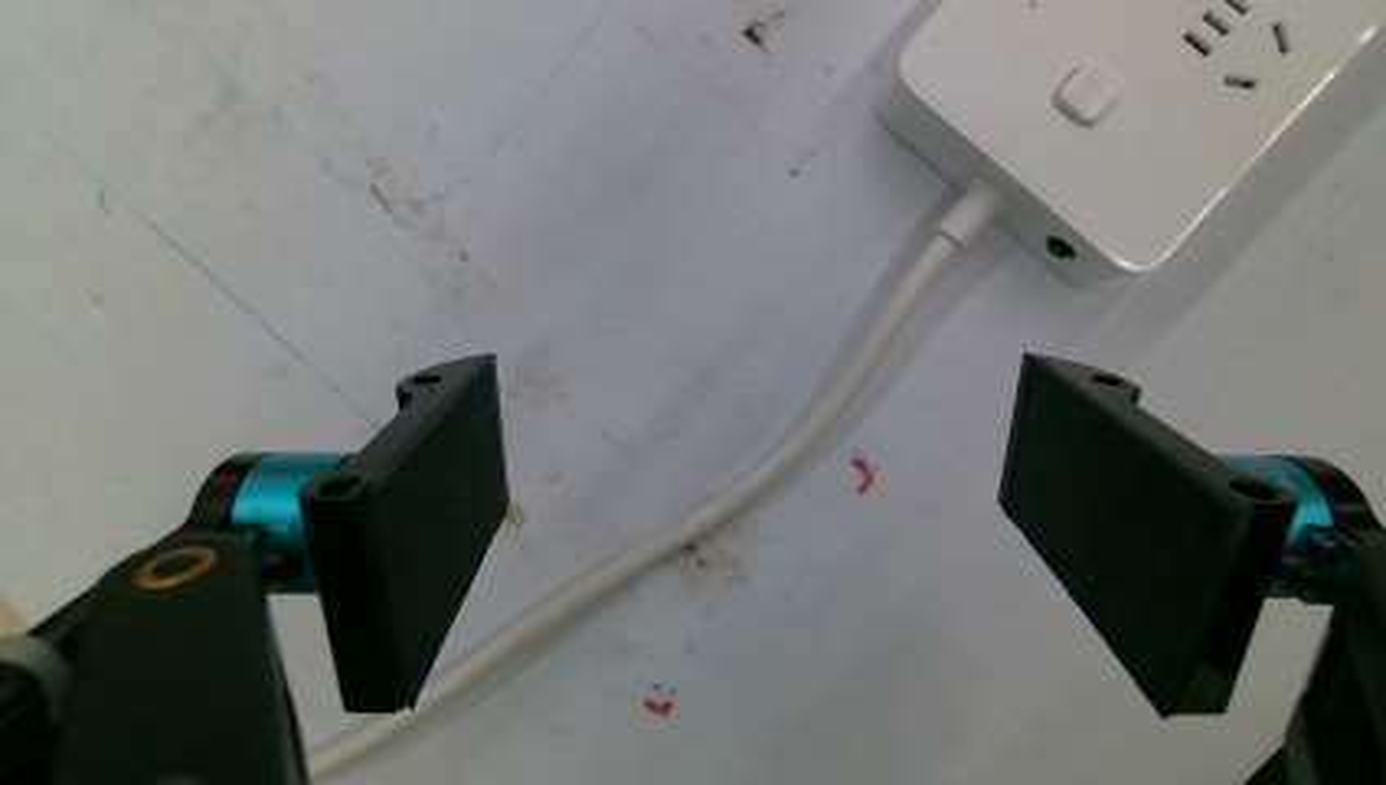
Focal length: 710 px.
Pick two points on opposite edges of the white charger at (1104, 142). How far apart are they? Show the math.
Physical size ≈ 12.3 cm
Endpoints: (907, 142), (1338, 142)
Apparent size = 1338 − 907 = 431 px
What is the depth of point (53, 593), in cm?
23.4
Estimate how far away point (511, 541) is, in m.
0.222
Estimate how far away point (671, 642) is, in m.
0.219
